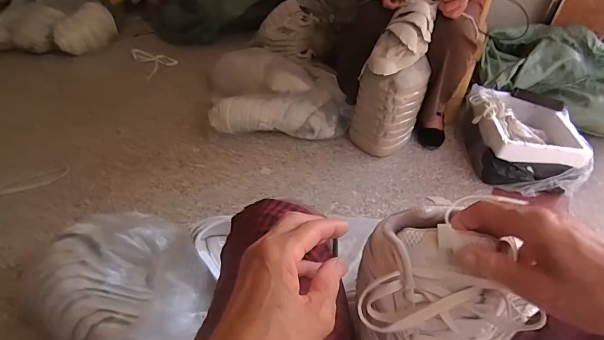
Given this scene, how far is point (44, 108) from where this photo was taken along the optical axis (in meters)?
1.326

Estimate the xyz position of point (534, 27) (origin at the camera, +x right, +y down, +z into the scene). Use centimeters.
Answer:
(95.5, -58.7, 147.9)

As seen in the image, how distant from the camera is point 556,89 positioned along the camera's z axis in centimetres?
126.6

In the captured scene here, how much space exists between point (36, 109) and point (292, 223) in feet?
4.715

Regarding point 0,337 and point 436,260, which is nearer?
point 436,260

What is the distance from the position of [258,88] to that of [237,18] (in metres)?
0.686

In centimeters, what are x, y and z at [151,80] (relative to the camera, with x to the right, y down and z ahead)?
(-62.4, -36.9, 148.6)

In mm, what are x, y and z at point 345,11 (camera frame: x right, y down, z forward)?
(197, -718, 1630)

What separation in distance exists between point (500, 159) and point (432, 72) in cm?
32.6

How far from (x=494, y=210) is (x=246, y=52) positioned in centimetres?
120.8

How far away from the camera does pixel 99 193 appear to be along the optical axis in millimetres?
998

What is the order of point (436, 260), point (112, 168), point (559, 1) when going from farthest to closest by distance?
1. point (559, 1)
2. point (112, 168)
3. point (436, 260)

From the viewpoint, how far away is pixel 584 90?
4.105 ft

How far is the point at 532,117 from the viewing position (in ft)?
3.990

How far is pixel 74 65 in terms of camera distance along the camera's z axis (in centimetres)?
156.2

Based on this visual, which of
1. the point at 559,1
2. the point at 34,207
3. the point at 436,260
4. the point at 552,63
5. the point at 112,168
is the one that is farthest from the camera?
the point at 559,1

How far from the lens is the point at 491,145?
43.11 inches

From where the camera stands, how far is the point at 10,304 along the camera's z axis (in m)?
0.750

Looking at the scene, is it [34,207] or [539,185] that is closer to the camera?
[34,207]

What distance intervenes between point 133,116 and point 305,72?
2.163 ft

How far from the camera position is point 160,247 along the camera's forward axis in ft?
2.462

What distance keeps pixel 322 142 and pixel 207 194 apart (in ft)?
1.419

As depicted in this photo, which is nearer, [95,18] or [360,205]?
[360,205]
